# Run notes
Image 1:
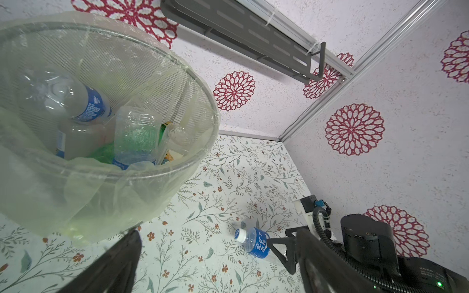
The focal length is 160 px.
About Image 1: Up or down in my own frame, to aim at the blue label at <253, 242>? down
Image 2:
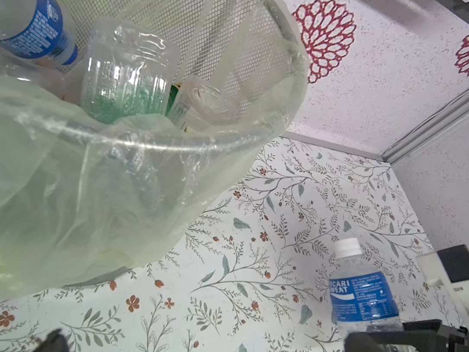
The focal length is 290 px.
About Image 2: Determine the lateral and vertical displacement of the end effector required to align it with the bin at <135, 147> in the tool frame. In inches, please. 1.2 left, 1.9 up
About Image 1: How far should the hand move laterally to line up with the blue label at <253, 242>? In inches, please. 3.1 right
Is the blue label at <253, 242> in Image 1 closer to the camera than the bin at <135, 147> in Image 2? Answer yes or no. No
